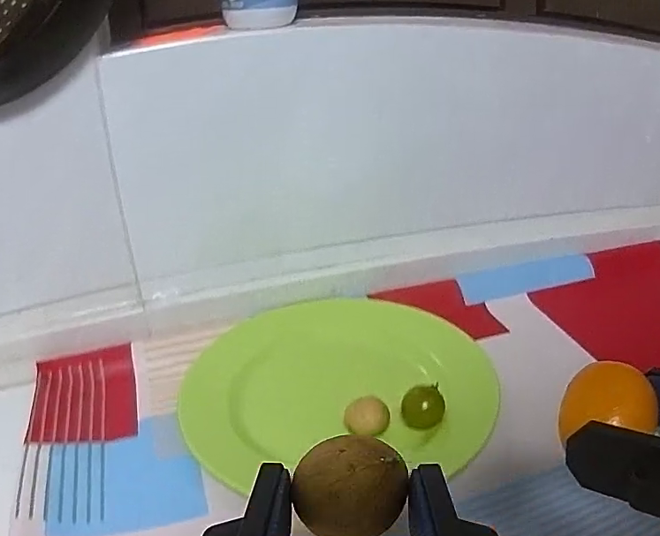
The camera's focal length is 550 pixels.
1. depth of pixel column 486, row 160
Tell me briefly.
It's roughly 18.5 inches from the lens.
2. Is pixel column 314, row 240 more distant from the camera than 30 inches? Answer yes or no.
no
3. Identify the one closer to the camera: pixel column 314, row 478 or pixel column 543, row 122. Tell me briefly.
Looks like pixel column 314, row 478.
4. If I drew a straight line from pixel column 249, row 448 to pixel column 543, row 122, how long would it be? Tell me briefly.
About 15.1 inches, straight-line.
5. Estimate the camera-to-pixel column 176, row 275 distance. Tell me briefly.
About 17.1 inches from the camera.
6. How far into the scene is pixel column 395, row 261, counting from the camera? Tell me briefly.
18.6 inches, roughly.
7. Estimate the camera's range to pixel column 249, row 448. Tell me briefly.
That's 12.5 inches.
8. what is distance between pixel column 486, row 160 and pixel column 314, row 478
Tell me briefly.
About 16.3 inches, straight-line.
